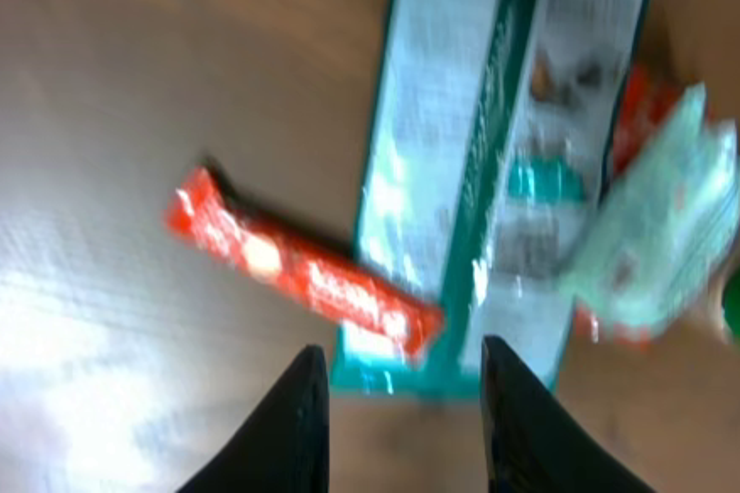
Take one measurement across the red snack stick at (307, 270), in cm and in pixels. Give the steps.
True size ≈ 15.8 cm
Edge pixels: (178, 191), (427, 345)
Size in the image = √((427 − 178)² + (345 − 191)²) = 293 px
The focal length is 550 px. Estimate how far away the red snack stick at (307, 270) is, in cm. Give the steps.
Depth = focal length × true size ÷ size in the image = 550 × 15.8 ÷ 293 = 29.7 cm
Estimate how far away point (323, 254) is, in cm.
29.4
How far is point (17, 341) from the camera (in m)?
0.263
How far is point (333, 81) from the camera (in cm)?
28.5
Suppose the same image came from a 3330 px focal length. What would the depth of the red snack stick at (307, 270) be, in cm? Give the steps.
Depth = focal length × true size ÷ size in the image = 3330 × 15.8 ÷ 293 = 179.6 cm
